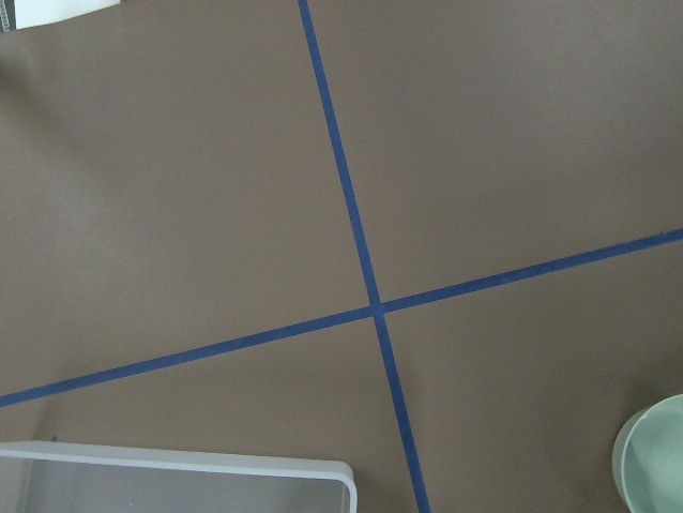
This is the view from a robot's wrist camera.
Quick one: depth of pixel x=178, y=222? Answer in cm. Pixel x=178, y=222 sits about 49.2 cm away.
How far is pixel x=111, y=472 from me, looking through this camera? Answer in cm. Approximately 44.2 cm.
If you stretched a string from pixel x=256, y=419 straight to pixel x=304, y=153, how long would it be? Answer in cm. approx 25.6 cm
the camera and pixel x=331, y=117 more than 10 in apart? yes
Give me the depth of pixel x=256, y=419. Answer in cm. Somewhere near 44.2 cm.
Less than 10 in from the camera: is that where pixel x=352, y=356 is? no
